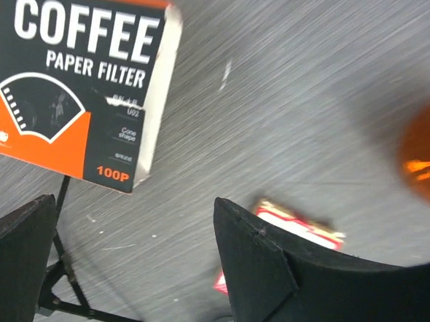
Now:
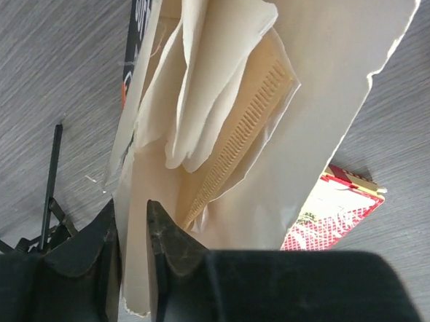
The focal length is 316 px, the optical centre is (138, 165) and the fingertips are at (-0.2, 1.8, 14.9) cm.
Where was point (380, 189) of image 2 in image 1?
[337, 232]
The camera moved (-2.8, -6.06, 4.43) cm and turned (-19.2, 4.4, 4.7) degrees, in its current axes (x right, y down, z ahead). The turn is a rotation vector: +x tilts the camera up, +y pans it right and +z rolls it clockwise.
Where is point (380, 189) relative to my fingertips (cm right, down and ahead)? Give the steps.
Match in image 1: (337, 232)
Lens distortion: small
Corrected for the turn = (337, 232) rotated by (19.2, -4.4, -4.7) degrees = (304, 110)
Shift in y = 110 - 189 = -79 px
Pixels from centre = 110 - 165 = -55 px
Depth = (focal length × move down - pixels from centre × move ahead) / shift = (316 × (-6.06) - (-55) × 4.43) / (-79) = (-1914.96 - (-243.65)) / (-79) = -1671.31 / (-79) = 21.2 cm
Right of the camera = (x - centre x) × depth / focal length = (380 - 138) × 21.2 / 316 = 16.2 cm
Down from the camera = (y - centre y) × depth / focal length = (189 - 165) × 21.2 / 316 = 1.6 cm
From the fingertips = (right, down, depth) - fingertips = (16.2, 1.6, 21.2) - (-0.2, 1.8, 14.9) = (16.4, -0.2, 6.3) cm
Is that point where the fingertips would close? no
